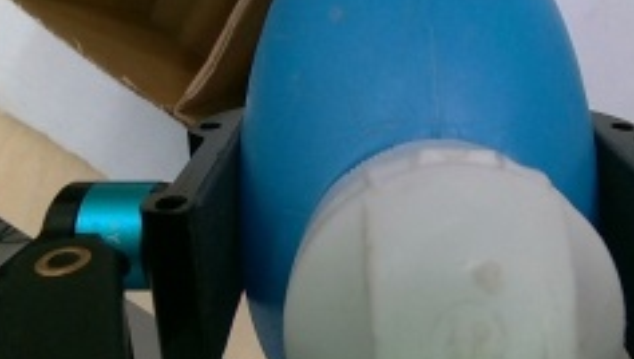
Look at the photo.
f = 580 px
distance camera to the spot at 124,127 ... 17.7 inches.
more remote of the spot at 41,41 and the spot at 78,266 ... The spot at 41,41.
sensor-to-spot at 338,49 distance ... 3.3 inches.
the spot at 52,154 compared to the spot at 175,25, nearer ... The spot at 175,25.
the spot at 54,46 camera distance ... 17.5 inches.
the spot at 52,154 distance from the spot at 124,127 ... 2.9 inches.
straight-line distance the spot at 338,49 to the spot at 175,25 ... 13.8 inches.
distance the spot at 54,46 to the spot at 78,266 ... 16.7 inches.
